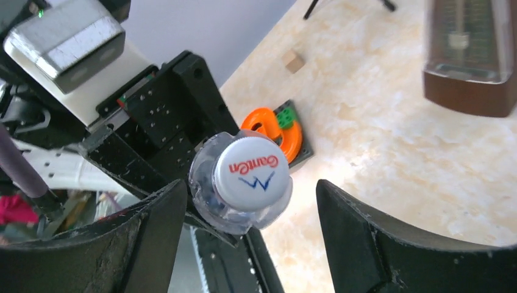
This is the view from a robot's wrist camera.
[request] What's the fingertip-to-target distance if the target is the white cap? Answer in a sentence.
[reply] Distance is 40 millimetres.
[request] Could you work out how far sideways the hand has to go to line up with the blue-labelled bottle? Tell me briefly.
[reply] Maybe 4 millimetres to the left.
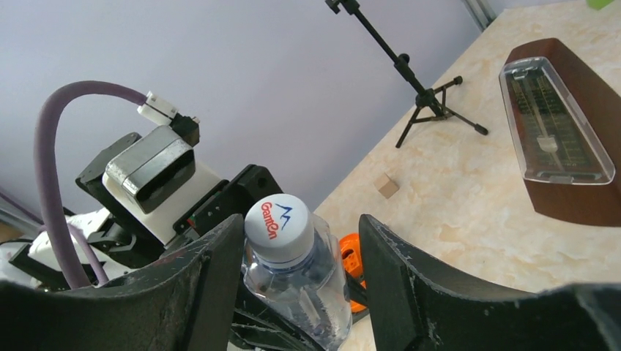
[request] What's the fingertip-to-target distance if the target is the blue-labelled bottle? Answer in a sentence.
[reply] Distance is 29 millimetres.
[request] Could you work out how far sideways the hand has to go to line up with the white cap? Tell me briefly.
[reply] Maybe 10 millimetres to the left.
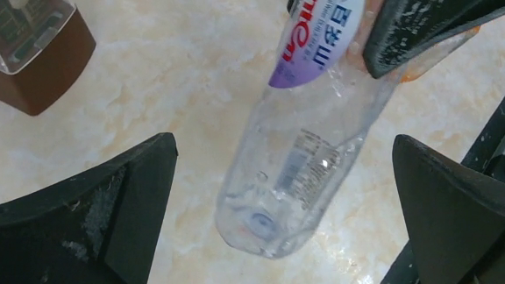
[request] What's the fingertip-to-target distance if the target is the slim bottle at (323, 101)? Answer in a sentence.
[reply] Distance is 24 millimetres.
